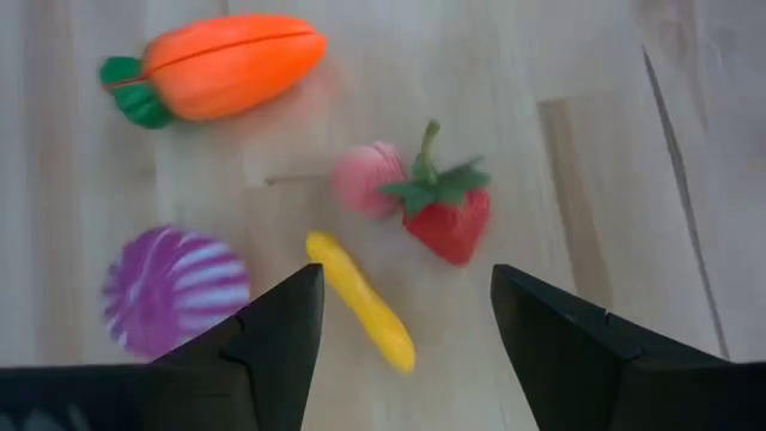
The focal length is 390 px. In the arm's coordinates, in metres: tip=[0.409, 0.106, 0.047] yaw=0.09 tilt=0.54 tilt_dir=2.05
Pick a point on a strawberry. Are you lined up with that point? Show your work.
Strawberry: at (449, 216)
Going straight down, the gripper lands at: (435, 279)
Gap right in the picture ~ 0.007 m
Gap up in the picture ~ 0.022 m
Picture right, in the arm's axes = (cos(yaw), sin(yaw)) = (cos(0.09), sin(0.09)) = (0.996, 0.090)
Picture up, in the arm's axes = (-sin(yaw), cos(yaw)) = (-0.090, 0.996)
Move = gap right * picture right + gap up * picture up = 0.007 * (0.996, 0.090) + 0.022 * (-0.090, 0.996) = (0.005, 0.023) m
New position = tip + move = (0.409, 0.106) + (0.005, 0.023) = (0.414, 0.129) m
Length of the move = sqrt(0.005**2 + 0.023**2) = 0.024 m
Lined up (within 0.02 m)? 0.024 >= 0.02, so no
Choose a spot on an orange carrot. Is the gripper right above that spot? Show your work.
Orange carrot: at (222, 66)
Going straight down, the gripper lands at: (435, 279)
Gap right in the picture ~ -0.080 m
Gap up in the picture ~ 0.084 m
Picture right, in the arm's axes = (cos(yaw), sin(yaw)) = (cos(0.09), sin(0.09)) = (0.996, 0.090)
Picture up, in the arm's axes = (-sin(yaw), cos(yaw)) = (-0.090, 0.996)
Move = gap right * picture right + gap up * picture up = -0.080 * (0.996, 0.090) + 0.084 * (-0.090, 0.996) = (-0.087, 0.076) m
New position = tip + move = (0.409, 0.106) + (-0.087, 0.076) = (0.322, 0.182) m
Length of the move = sqrt((-0.087)**2 + 0.076**2) = 0.116 m
Lined up (within 0.02 m)? 0.116 >= 0.02, so no
